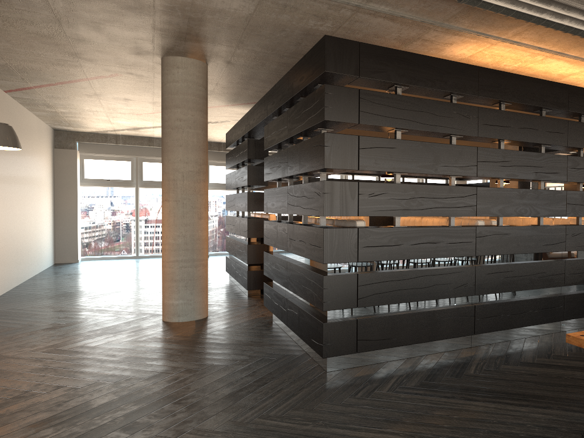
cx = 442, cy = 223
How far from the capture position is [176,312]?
559 cm

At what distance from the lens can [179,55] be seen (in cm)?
547

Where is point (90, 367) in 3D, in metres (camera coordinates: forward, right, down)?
(3.99, -2.96, 1.21)

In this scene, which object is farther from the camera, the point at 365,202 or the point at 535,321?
the point at 535,321

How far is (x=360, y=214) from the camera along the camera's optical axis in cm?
399

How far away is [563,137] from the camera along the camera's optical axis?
204 inches

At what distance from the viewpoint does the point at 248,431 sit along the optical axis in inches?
114

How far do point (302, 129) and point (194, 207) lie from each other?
7.19 feet

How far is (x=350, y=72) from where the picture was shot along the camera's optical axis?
3.90m

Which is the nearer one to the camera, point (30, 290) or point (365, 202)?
point (365, 202)

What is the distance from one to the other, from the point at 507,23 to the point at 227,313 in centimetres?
478

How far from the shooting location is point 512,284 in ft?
16.0

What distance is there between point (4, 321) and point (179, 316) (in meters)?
1.99

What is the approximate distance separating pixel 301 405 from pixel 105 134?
11532 millimetres

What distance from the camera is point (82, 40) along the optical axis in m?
4.99

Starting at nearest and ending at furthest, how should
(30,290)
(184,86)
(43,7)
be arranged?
1. (43,7)
2. (184,86)
3. (30,290)

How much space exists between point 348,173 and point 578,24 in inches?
280

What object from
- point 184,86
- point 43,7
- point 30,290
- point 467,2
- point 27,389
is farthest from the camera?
point 30,290

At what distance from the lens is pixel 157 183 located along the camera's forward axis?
12525 mm

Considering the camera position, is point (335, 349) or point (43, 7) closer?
point (335, 349)

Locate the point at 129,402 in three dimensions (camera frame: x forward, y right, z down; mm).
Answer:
(3280, -2158, 1238)

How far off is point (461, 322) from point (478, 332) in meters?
0.23

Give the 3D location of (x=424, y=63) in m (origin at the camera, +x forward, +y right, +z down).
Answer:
(4.26, -0.17, -1.44)
